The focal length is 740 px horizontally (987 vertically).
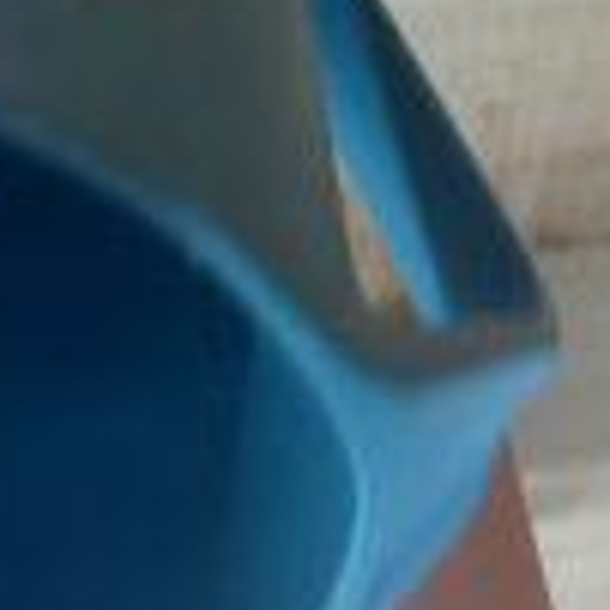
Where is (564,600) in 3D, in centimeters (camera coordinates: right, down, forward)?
(10.1, 8.6, 29.4)

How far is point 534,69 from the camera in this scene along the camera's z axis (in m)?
0.159

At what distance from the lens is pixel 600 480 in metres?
0.249

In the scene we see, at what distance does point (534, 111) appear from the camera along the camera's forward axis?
0.164 metres

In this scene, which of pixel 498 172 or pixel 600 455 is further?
pixel 600 455

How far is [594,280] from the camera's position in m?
0.196

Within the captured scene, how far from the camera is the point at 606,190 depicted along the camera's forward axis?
180 millimetres

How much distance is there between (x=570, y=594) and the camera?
0.291 metres

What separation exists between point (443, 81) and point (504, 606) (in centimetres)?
8.4

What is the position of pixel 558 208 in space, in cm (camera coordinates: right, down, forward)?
(6.1, -1.7, 18.0)

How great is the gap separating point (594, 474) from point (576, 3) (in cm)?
13.5

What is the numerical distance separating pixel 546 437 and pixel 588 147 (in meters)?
0.083

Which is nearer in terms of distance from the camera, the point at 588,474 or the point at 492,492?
the point at 492,492

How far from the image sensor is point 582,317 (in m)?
0.203

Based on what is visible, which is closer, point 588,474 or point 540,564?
point 540,564

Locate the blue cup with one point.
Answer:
(184, 431)

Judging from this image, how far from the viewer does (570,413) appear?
0.227 m
